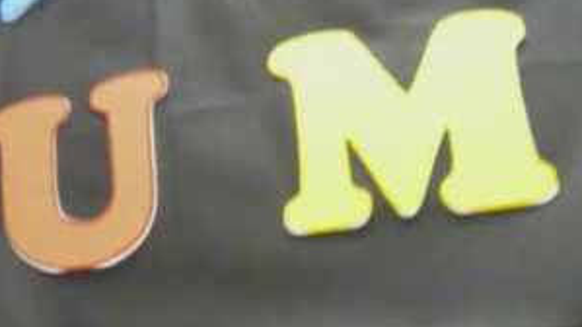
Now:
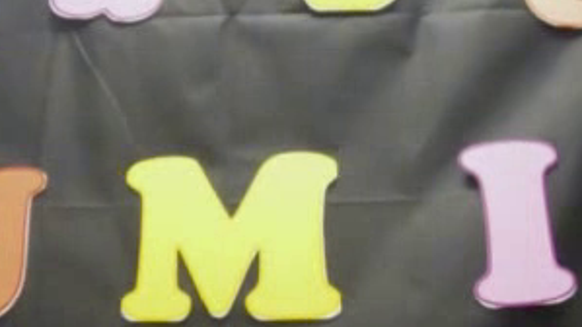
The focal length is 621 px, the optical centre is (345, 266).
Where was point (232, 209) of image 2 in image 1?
[406, 82]
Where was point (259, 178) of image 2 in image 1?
[433, 44]
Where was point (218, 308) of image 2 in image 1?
[407, 204]
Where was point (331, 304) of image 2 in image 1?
[546, 184]
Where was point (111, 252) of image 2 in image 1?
[263, 153]
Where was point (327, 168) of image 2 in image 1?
[513, 25]
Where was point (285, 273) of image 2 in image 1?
[484, 151]
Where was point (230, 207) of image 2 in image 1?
[403, 81]
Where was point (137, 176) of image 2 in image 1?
[281, 60]
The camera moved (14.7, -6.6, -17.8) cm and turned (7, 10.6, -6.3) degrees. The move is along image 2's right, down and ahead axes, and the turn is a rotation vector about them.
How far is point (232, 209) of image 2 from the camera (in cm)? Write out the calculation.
Same point in image 1: (406, 82)
Lens distortion: too large to triangulate
Depth by eye ≈ 101.1 cm
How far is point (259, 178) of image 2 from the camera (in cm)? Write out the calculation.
Same point in image 1: (433, 44)
Lens distortion: too large to triangulate
Depth by eye ≈ 102.1 cm
